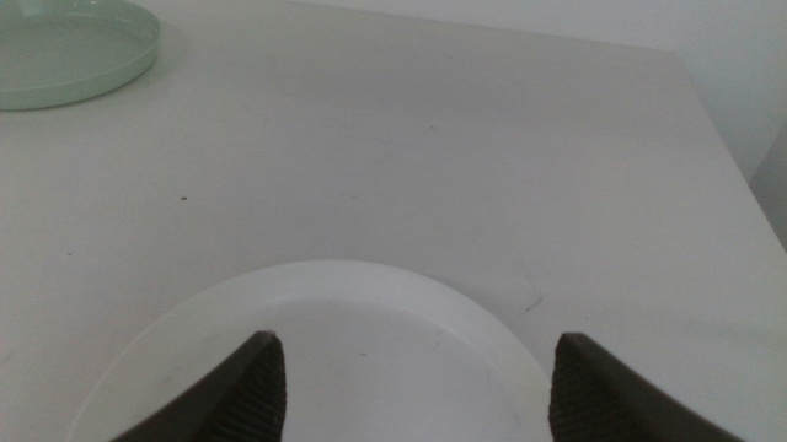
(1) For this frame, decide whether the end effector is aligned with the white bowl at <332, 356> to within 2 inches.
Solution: no
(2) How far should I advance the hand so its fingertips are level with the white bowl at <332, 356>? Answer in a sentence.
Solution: Projected onto the approach axis, the distance from the fingertips to the white bowl at <332, 356> comes to 111 millimeters.
